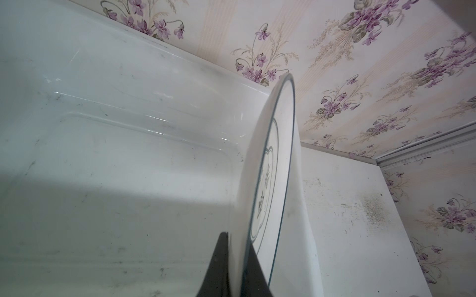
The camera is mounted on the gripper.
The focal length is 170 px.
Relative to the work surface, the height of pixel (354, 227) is 0.000 m.
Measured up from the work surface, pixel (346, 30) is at 0.246 m.
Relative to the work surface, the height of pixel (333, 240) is 0.000 m.
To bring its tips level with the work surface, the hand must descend 0.221 m.
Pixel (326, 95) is 0.133 m above the work surface.
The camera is 0.319 m above the work surface.
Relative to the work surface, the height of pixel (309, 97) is 0.115 m.
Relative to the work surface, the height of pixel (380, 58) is 0.240 m.
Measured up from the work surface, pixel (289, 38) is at 0.197 m.
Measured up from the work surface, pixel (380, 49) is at 0.250 m.
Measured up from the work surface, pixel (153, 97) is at 0.056 m.
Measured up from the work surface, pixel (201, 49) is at 0.123 m.
